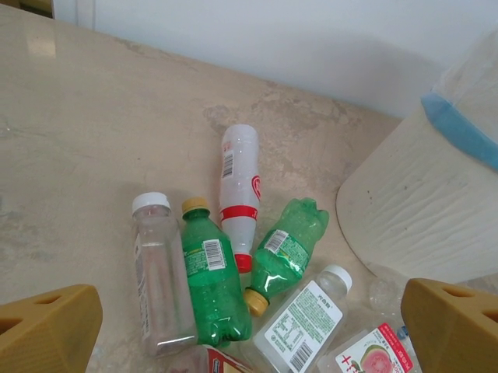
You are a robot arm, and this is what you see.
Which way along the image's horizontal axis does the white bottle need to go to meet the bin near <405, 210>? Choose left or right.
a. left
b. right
b. right
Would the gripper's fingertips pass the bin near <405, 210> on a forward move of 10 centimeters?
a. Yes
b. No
b. No
